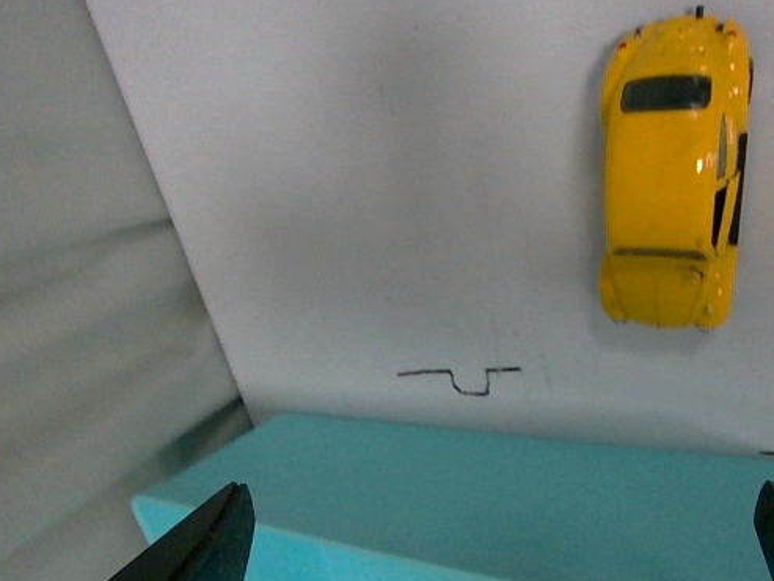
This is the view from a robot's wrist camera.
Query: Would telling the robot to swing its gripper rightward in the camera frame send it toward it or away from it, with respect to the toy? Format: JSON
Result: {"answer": "toward it"}
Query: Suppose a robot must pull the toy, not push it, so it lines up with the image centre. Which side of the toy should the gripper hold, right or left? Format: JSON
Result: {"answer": "left"}
